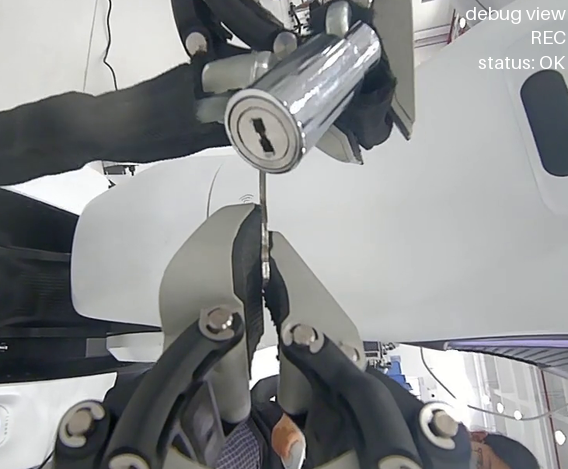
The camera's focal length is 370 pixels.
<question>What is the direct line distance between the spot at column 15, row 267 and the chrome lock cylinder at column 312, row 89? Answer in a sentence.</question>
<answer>It's about 76.1cm.</answer>
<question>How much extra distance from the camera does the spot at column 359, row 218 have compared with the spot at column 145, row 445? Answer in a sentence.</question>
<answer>My estimate is 22.2cm.</answer>
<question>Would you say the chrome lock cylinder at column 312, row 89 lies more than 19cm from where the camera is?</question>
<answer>No</answer>
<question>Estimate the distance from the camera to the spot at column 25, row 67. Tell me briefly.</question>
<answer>Depth: 103.4cm.</answer>
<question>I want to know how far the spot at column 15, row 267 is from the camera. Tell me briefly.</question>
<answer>64.6cm, roughly.</answer>
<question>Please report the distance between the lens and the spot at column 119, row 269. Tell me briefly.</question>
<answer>Roughly 37.2cm from the viewpoint.</answer>
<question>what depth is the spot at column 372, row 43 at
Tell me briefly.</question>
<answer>Estimated at 10.0cm.</answer>
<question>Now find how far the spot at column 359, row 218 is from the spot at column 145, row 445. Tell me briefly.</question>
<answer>Straight line: 24.1cm.</answer>
